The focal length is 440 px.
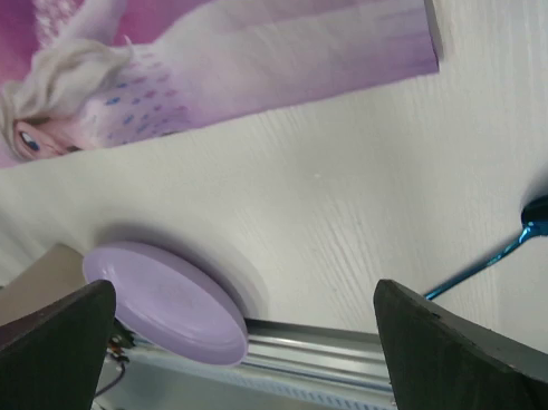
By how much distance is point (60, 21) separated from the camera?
0.885 feet

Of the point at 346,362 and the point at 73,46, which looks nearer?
the point at 73,46

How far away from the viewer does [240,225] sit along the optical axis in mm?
347

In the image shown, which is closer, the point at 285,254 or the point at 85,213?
the point at 285,254

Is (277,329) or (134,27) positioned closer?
(134,27)

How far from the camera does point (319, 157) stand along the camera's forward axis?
27.0 centimetres

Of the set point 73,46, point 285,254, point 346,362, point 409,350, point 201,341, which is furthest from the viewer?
point 201,341

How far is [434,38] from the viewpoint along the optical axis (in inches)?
7.85

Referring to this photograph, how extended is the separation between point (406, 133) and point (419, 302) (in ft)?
0.454

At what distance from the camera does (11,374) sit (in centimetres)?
8.0

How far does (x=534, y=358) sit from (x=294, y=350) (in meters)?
0.393

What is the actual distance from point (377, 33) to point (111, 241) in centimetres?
35.0

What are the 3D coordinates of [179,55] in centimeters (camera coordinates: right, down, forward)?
(-5.5, -8.7, 25.4)

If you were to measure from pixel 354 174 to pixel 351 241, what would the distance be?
0.061 metres

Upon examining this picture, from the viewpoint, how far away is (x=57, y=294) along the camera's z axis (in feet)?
1.545

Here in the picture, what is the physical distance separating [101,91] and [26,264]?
0.417 m

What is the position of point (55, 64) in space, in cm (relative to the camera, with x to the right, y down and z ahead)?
(-14.8, -9.6, 29.3)

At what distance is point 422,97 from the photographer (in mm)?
220

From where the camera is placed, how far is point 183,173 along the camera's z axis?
329 millimetres

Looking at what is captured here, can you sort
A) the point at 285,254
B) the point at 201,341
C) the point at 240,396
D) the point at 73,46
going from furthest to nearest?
the point at 240,396, the point at 201,341, the point at 285,254, the point at 73,46

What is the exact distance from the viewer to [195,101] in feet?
0.893

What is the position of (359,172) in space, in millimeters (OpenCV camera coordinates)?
(51, -19, 266)

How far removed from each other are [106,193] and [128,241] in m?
0.066
